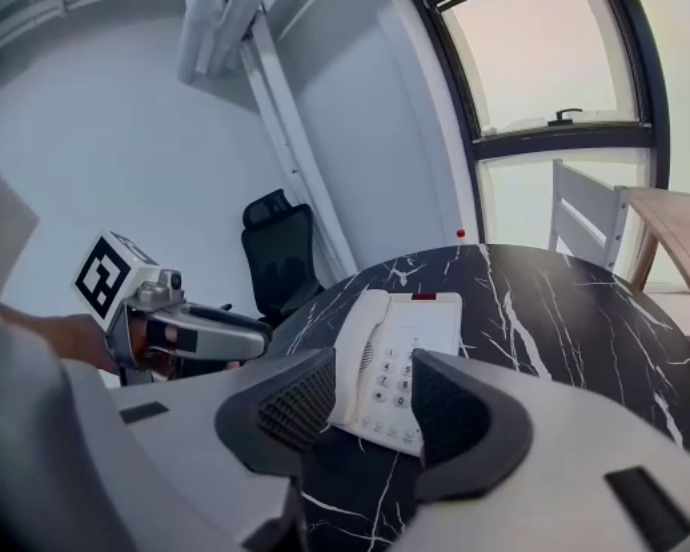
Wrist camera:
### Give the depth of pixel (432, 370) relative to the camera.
9 cm

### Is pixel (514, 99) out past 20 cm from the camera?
yes

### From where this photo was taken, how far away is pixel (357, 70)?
61 cm

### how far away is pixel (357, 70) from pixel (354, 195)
62 cm

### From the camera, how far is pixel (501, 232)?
90 cm

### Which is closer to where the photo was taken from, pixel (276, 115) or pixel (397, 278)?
pixel (397, 278)

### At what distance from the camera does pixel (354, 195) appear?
106 cm

